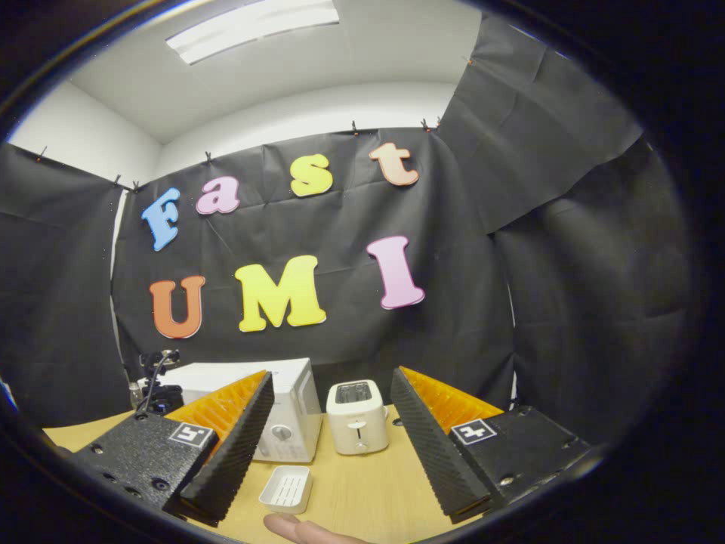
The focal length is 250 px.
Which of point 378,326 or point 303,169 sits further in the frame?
point 303,169

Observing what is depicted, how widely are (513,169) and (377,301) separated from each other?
76.1 cm

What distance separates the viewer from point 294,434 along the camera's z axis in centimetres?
37.3

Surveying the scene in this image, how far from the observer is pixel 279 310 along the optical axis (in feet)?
2.891

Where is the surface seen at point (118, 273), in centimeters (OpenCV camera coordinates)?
(-113.6, 0.1, 70.4)

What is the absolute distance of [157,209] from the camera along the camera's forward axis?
83.7cm

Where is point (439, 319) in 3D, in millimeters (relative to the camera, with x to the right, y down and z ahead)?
(299, 202, 877)

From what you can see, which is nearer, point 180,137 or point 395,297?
point 395,297

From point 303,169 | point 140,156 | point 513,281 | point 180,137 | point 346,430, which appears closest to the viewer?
point 346,430

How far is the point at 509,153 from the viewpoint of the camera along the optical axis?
0.656 meters

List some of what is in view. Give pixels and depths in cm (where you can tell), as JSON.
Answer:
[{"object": "white toaster", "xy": [356, 417], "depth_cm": 42.3}, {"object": "microwave", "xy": [297, 408], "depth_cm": 40.1}, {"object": "small white tray", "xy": [287, 489]}]

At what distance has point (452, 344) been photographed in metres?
0.852

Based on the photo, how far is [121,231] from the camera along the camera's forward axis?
740mm

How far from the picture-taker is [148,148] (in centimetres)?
134.5

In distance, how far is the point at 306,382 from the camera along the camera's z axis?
55.2 cm

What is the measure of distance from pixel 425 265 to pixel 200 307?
934mm

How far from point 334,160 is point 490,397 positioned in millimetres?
1398

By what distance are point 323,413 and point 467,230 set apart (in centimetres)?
95.6
